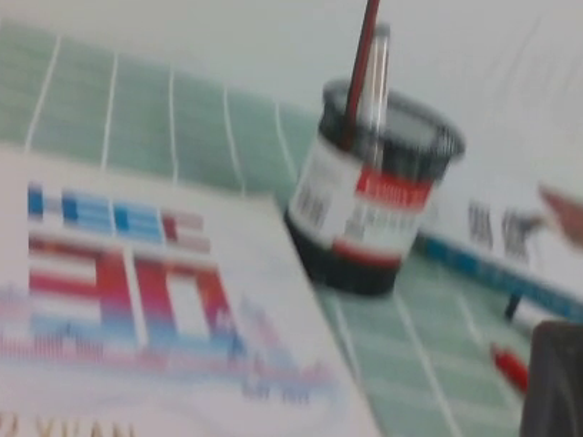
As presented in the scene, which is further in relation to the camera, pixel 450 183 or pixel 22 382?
pixel 450 183

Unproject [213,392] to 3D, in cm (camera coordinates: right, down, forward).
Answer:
(-3.4, 7.5, 37.6)

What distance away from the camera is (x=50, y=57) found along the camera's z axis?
2.329 feet

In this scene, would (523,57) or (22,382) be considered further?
(523,57)

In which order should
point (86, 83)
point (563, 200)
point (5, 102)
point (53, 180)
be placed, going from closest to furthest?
point (53, 180)
point (5, 102)
point (86, 83)
point (563, 200)

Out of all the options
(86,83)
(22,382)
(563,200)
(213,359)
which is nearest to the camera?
(22,382)

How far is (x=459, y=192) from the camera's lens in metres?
0.707

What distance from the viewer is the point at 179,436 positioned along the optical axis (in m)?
0.344

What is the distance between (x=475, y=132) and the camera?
2.783 ft

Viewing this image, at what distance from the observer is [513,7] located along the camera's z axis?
0.793 metres

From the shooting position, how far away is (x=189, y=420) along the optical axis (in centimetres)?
35.5

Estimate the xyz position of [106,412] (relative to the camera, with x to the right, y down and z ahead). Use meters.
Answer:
(-0.073, 0.076, 0.341)

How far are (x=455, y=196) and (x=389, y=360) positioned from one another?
0.242 metres

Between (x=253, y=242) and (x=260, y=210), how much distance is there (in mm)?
43

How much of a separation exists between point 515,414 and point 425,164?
14.8 cm

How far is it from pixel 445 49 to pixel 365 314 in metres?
0.367

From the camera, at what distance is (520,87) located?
2.727 ft

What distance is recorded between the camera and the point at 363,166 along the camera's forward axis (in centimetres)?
50.1

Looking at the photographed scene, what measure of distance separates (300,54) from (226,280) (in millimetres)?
382

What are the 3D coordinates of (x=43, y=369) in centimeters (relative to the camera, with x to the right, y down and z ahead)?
(-10.0, 6.1, 35.0)

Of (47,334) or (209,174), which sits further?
(209,174)

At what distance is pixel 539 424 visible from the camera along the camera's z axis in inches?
4.51

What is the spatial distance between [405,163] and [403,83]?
0.332 meters
